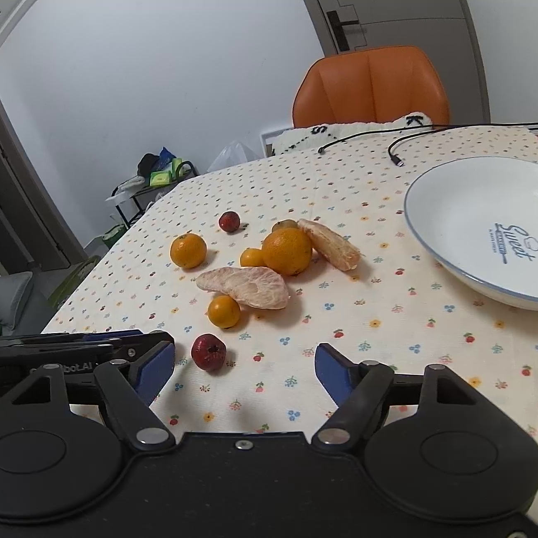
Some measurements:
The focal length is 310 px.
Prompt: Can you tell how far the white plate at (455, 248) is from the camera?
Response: About 20.7 centimeters.

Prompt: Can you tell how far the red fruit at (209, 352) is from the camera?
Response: About 20.7 centimeters.

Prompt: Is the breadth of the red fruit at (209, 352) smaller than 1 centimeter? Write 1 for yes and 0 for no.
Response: 0

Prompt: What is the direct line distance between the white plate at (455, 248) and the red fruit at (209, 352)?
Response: About 20.7 centimeters.

